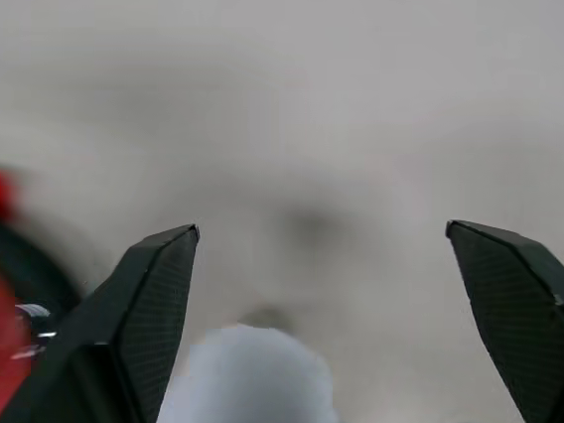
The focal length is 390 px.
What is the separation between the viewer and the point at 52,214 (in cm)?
16.5

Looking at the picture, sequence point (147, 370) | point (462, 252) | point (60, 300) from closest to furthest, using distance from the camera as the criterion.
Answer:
point (147, 370)
point (462, 252)
point (60, 300)

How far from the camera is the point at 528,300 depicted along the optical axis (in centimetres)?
7.1

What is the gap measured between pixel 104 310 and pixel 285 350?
98 millimetres

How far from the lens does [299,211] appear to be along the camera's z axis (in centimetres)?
16.9

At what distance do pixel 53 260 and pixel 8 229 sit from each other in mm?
22

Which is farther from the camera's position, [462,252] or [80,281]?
[80,281]

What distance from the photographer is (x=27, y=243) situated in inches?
6.01

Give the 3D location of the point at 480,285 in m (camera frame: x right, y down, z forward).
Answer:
(0.045, 0.017, 0.090)

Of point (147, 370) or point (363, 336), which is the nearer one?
point (147, 370)

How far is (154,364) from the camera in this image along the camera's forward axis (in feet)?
0.238

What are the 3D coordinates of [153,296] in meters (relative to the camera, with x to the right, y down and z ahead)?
(-0.023, 0.015, 0.072)

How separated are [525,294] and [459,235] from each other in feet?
0.101

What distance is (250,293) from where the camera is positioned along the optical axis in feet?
0.511

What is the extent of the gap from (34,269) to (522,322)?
16.0cm

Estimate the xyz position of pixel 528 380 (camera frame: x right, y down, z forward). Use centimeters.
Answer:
(4.5, 3.1, 7.2)

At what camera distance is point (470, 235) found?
9.4cm

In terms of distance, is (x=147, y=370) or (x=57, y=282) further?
(x=57, y=282)

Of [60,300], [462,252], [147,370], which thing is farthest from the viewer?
[60,300]

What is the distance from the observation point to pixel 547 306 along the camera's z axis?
6.6 centimetres

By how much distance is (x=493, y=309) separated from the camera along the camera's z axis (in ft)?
0.275

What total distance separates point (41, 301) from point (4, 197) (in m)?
0.052
